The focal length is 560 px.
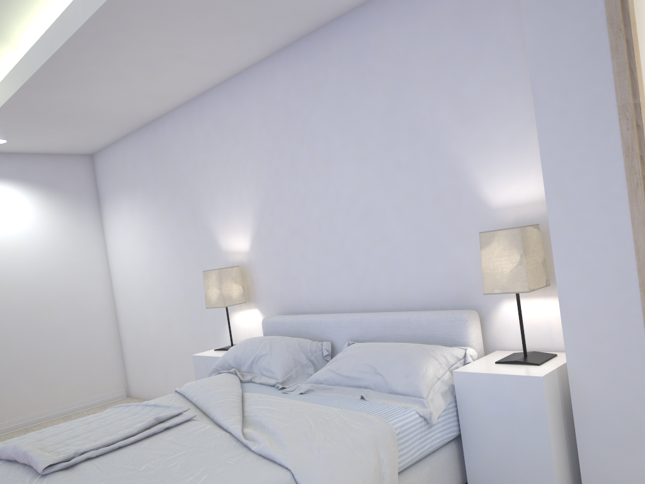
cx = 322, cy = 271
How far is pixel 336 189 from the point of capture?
3348 mm

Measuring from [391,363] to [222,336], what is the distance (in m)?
2.14

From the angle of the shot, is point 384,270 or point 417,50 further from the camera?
point 384,270

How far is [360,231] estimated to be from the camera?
3252mm

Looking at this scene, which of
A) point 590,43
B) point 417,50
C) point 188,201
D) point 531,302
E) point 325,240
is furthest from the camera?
point 188,201

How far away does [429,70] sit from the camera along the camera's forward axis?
2.80 m

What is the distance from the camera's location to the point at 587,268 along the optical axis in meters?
2.09

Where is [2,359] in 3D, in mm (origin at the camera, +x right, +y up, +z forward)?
(-2852, -779, 4967)

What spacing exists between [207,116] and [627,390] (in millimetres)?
3322

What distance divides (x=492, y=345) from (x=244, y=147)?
2199mm

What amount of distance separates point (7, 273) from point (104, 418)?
9.94 ft

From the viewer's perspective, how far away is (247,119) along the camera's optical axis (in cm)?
386

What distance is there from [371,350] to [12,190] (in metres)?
4.07

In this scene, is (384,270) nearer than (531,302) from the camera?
No

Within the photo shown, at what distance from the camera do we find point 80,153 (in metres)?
5.53

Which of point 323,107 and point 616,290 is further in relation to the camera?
point 323,107

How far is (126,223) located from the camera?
5321mm

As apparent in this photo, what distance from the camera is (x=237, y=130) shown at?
13.0 ft

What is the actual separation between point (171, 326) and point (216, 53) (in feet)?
8.13

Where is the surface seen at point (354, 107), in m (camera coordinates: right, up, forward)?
(0.18, 0.93, 3.17)

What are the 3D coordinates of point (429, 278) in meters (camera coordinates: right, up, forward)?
(0.57, -0.04, 2.95)

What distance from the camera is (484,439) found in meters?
2.36

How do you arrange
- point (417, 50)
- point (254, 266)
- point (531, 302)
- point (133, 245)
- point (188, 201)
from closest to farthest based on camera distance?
point (531, 302), point (417, 50), point (254, 266), point (188, 201), point (133, 245)
